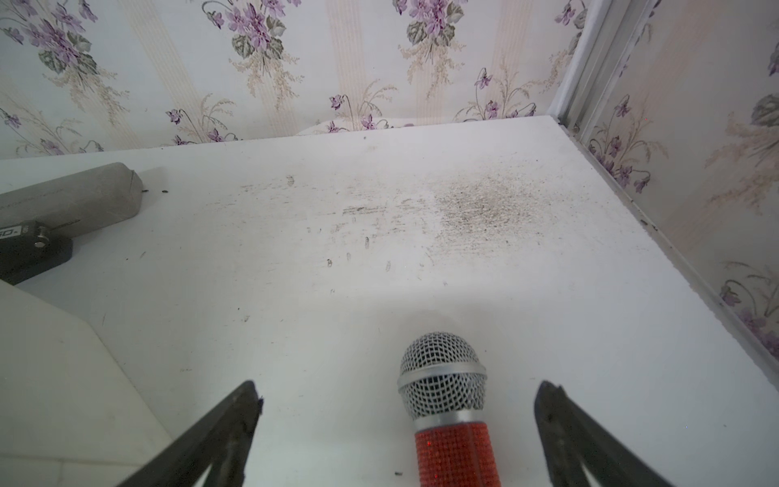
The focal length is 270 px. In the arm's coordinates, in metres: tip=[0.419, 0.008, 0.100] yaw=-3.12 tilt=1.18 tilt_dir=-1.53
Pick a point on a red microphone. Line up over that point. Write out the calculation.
Red microphone: pixel (457, 455)
Where the gripper would land: (400, 440)
Offset right in the picture ≈ 0.027 m
Offset up in the picture ≈ -0.011 m
Picture right, in the arm's axes = (cos(yaw), sin(yaw)) = (cos(-3.12), sin(-3.12)) = (-1.000, -0.022)
Picture up, in the arm's axes = (-sin(yaw), cos(yaw)) = (0.022, -1.000)
Move = offset right × picture right + offset up × picture up = 0.027 × (-1.000, -0.022) + (-0.011) × (0.022, -1.000) = (-0.027, 0.010) m
Goal = tip + move = (0.419, 0.008) + (-0.027, 0.010) = (0.392, 0.018) m
Distance to move = √((-0.027)² + 0.010²) = 0.029 m
Lined up before moving (within 0.02 m)? 0.029 ≥ 0.02, so no
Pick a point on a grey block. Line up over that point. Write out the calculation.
Grey block: pixel (71, 194)
Where the gripper would land: (400, 440)
Offset right in the picture ≈ -0.329 m
Offset up in the picture ≈ 0.187 m
Picture right, in the arm's axes = (cos(yaw), sin(yaw)) = (cos(-3.12), sin(-3.12)) = (-1.000, -0.022)
Picture up, in the arm's axes = (-sin(yaw), cos(yaw)) = (0.022, -1.000)
Move = offset right × picture right + offset up × picture up = -0.329 × (-1.000, -0.022) + 0.187 × (0.022, -1.000) = (0.333, -0.180) m
Goal = tip + move = (0.419, 0.008) + (0.333, -0.180) = (0.752, -0.172) m
Distance to move = √(0.333² + (-0.180)²) = 0.379 m
Lined up before moving (within 0.02 m)? 0.379 ≥ 0.02, so no
